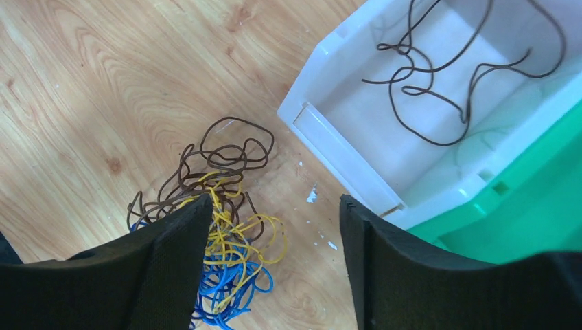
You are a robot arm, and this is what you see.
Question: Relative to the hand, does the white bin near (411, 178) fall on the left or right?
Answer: right

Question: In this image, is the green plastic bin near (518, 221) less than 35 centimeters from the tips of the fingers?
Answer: yep

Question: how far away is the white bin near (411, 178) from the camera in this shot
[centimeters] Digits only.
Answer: 23.3

